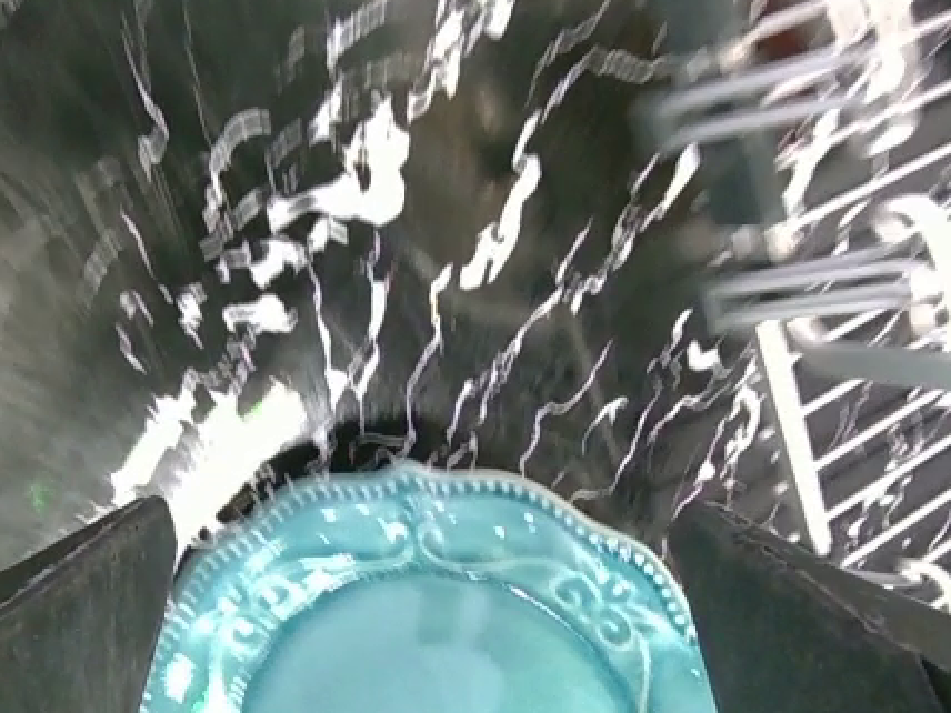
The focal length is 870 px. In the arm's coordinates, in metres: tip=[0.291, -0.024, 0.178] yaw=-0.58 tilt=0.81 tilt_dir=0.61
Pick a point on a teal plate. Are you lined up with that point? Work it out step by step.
Teal plate: pixel (418, 667)
Spot straight below the gripper: (257, 405)
Offset right in the picture ≈ 0.047 m
Offset up in the picture ≈ -0.088 m
Picture right, in the arm's axes = (cos(yaw), sin(yaw)) = (cos(-0.58), sin(-0.58)) = (0.836, -0.548)
Picture up, in the arm's axes = (-sin(yaw), cos(yaw)) = (0.548, 0.836)
Move = offset right × picture right + offset up × picture up = 0.047 × (0.836, -0.548) + (-0.088) × (0.548, 0.836) = (-0.009, -0.099) m
Goal = tip + move = (0.291, -0.024) + (-0.009, -0.099) = (0.282, -0.123) m
Length of the move = √((-0.009)² + (-0.099)²) = 0.099 m
Lined up (within 0.02 m)? 0.099 ≥ 0.02, so no
